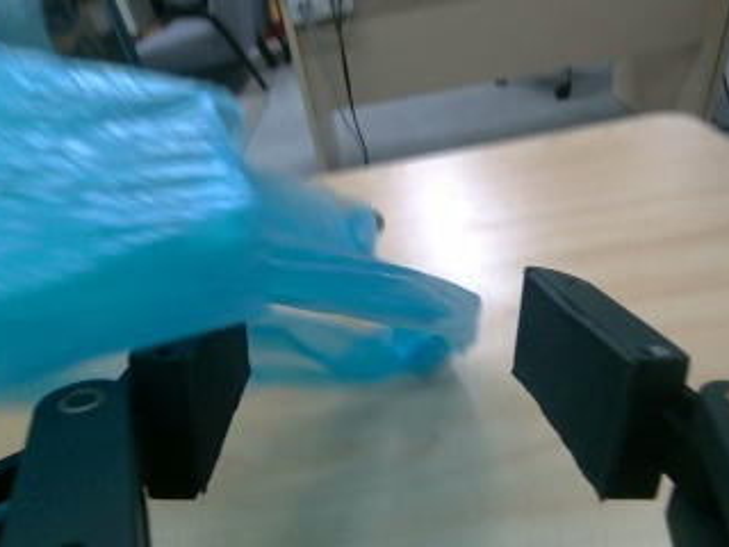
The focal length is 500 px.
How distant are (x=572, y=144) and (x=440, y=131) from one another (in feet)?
5.871

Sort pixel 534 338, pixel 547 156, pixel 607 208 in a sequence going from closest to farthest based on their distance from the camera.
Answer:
1. pixel 534 338
2. pixel 607 208
3. pixel 547 156

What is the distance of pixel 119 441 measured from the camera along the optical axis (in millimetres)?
58

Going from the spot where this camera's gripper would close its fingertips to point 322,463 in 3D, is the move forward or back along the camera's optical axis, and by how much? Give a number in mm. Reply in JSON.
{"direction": "forward", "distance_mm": 77}

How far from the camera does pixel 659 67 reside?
5.561 feet

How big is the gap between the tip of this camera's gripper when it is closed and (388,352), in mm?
109

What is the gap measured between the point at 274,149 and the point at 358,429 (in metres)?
2.178

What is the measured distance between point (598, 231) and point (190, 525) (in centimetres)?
24.4

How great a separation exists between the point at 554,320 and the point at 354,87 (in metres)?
1.452

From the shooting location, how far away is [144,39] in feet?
8.943

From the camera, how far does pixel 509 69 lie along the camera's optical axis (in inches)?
56.47

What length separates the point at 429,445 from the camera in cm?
18.9

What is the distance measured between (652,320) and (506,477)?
101mm

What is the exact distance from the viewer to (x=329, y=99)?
1472 millimetres

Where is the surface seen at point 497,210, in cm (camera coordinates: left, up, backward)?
(-8.2, 3.9, -31.0)

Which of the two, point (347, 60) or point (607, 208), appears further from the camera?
point (347, 60)

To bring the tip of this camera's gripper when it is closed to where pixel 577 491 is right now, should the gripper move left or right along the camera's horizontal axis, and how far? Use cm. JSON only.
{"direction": "right", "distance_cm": 6.7}

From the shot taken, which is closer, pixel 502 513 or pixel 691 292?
pixel 502 513

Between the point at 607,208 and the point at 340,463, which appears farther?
the point at 607,208

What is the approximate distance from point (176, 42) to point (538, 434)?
3.158 m

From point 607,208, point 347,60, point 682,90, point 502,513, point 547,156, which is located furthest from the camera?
point 682,90

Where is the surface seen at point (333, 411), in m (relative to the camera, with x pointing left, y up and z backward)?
(0.013, -0.058, -0.209)

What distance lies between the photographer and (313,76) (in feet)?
4.720

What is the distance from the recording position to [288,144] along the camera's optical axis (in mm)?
2262

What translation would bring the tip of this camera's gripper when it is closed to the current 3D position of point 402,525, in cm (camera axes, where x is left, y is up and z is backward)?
(-0.9, -7.8, -5.4)

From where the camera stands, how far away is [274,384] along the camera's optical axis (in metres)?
0.227

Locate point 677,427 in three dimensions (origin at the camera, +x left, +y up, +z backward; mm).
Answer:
(-43, -21, -69)
